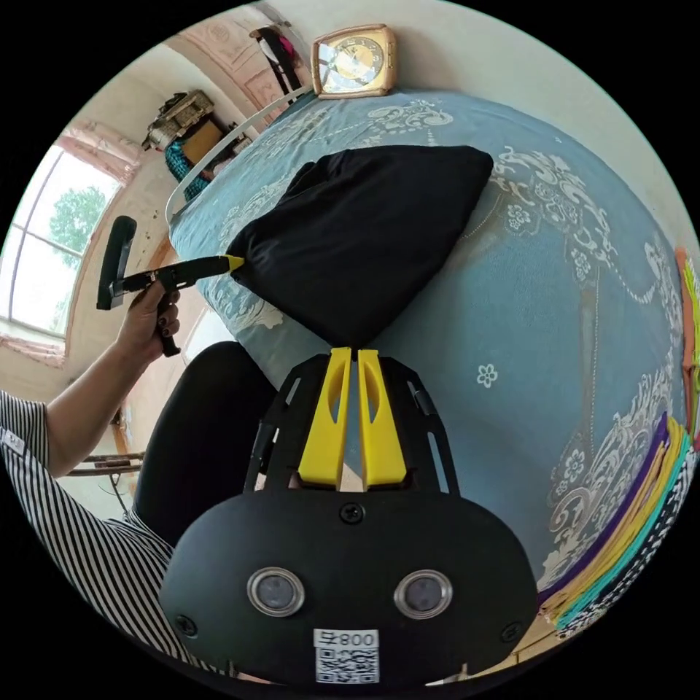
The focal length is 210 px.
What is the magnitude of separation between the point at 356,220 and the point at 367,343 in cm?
22.2

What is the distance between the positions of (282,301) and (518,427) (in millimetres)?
401

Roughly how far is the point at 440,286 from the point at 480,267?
0.075 metres

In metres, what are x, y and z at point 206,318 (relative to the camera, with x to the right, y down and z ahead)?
(-1.230, -0.329, 1.447)

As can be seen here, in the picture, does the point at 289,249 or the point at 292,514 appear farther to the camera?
the point at 289,249

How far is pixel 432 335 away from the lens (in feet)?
0.881

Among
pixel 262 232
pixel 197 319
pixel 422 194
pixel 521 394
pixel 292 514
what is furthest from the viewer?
pixel 197 319

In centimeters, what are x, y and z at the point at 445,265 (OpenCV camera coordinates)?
(14.0, -14.0, 27.6)

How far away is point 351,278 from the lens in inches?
11.77

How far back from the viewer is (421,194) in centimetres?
28.1

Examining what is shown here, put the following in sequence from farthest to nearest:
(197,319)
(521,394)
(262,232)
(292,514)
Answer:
(197,319)
(262,232)
(521,394)
(292,514)

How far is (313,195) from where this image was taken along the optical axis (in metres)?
0.333

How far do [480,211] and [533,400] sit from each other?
321 mm

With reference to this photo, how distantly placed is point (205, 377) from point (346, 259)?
1.050ft

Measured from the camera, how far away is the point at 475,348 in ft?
0.810

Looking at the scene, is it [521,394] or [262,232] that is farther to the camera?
[262,232]

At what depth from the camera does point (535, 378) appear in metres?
0.212

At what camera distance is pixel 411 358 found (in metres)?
0.272

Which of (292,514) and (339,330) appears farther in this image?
(339,330)

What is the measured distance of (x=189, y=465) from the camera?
0.247 metres

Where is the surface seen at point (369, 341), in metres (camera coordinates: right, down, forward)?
(0.022, -0.023, 0.287)

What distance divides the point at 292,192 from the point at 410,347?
415 millimetres

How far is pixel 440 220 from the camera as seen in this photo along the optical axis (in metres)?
0.271
